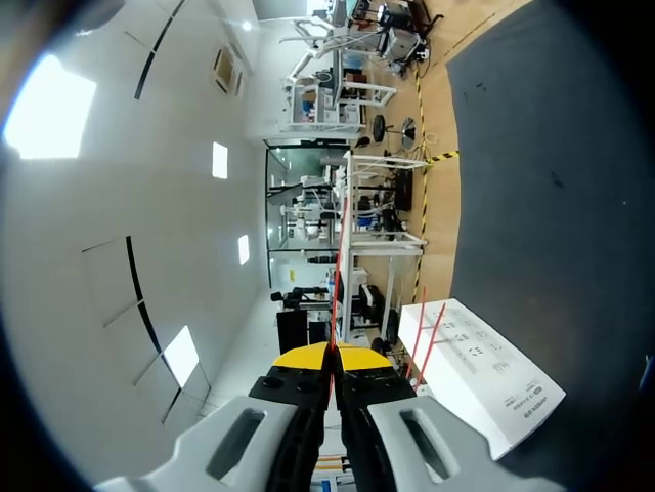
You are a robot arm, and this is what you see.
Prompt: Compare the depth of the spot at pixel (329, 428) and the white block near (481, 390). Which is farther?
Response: The spot at pixel (329, 428)

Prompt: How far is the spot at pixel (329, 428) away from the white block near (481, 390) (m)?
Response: 2.66 m

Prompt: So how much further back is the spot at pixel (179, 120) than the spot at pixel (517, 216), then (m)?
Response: 1.50 m

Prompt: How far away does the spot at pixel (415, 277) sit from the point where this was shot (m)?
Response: 2.08 m

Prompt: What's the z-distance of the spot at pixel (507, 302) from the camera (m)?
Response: 0.22 m

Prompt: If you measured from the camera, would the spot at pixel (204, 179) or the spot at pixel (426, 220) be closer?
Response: The spot at pixel (426, 220)

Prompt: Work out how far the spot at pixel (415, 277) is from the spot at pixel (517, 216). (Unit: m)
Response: 2.00 m

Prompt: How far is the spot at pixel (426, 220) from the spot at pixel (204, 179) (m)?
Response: 2.92 m

